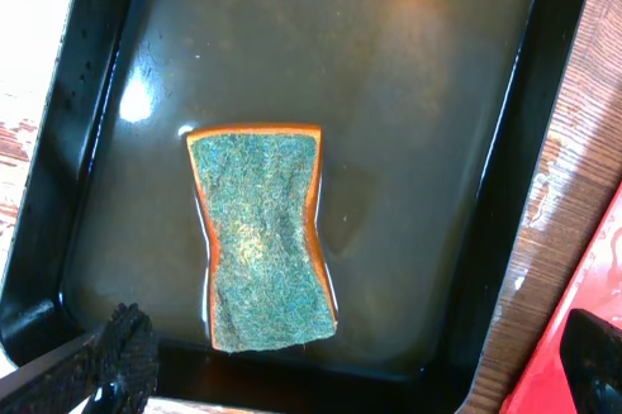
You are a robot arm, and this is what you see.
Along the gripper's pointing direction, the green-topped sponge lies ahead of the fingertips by 0.072 m.
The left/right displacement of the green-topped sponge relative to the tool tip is 0.038 m left.
